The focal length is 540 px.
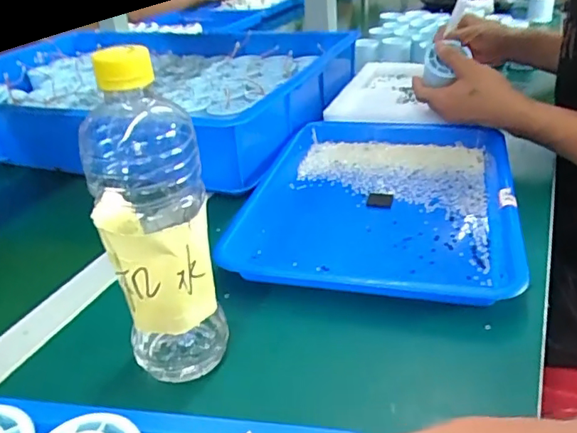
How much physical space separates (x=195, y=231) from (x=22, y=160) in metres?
0.481

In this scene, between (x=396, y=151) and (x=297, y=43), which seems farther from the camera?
(x=297, y=43)

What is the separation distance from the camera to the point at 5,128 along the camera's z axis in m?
0.682

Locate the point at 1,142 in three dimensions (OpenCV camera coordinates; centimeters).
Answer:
(-37.3, -9.7, 70.2)

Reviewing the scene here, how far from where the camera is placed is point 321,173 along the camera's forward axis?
0.629m

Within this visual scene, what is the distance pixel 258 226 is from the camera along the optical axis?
528 millimetres

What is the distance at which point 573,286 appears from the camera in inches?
24.53

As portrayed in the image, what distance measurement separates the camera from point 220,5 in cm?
137.2

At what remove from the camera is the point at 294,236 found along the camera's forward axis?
0.510 metres

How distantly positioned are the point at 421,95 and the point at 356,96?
0.169 metres

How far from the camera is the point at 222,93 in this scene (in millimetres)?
735

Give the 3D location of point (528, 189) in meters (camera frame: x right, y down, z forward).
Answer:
(0.270, -0.030, 0.607)

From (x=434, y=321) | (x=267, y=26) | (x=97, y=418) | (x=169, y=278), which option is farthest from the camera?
(x=267, y=26)

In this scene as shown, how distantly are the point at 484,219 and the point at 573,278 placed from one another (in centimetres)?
18.1

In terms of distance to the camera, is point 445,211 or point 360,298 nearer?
point 360,298

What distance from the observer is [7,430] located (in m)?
0.279

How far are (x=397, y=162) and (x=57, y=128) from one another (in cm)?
40.5

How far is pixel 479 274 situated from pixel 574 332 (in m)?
0.267

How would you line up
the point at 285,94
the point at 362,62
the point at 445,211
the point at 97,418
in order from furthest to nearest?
the point at 362,62 > the point at 285,94 > the point at 445,211 > the point at 97,418

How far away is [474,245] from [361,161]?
206 millimetres

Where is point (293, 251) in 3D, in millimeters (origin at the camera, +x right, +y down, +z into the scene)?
(5, 31, 492)

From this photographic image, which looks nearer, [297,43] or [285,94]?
[285,94]

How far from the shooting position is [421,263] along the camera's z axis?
1.527 feet
